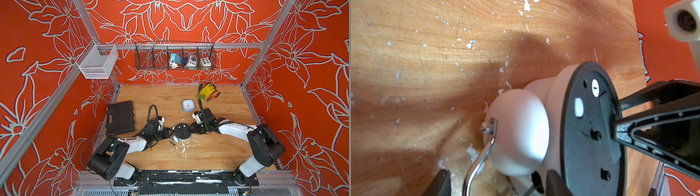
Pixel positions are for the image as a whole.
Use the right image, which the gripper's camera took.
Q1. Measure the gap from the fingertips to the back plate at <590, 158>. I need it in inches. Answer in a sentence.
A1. I estimate 2.3 in.

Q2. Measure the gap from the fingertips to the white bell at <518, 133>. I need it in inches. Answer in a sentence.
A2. I estimate 0.9 in.

